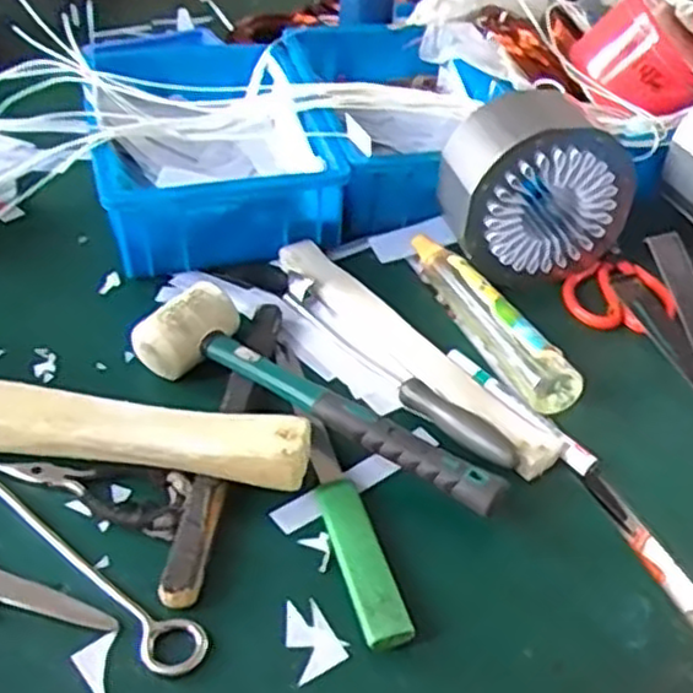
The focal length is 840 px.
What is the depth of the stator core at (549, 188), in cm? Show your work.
Opposite edges: (437, 186), (635, 186)
Physical size ≈ 17.1 cm
Size in pixels = 635 − 437 = 198 px
Depth = focal length × physical size ÷ size in pixels = 840 × 17.1 ÷ 198 = 72.5 cm
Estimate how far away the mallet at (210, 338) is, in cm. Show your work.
Opposite edges: (167, 302), (488, 516)
Physical size ≈ 26.9 cm
Size in pixels = √((488 − 167)² + (516 − 302)²) = 386 px
Depth = focal length × physical size ÷ size in pixels = 840 × 26.9 ÷ 386 = 58.5 cm
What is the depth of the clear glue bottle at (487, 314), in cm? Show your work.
Opposite edges: (411, 242), (576, 402)
Physical size ≈ 18.5 cm
Size in pixels = √((576 − 411)² + (402 − 242)²) = 230 px
Depth = focal length × physical size ÷ size in pixels = 840 × 18.5 ÷ 230 = 67.6 cm
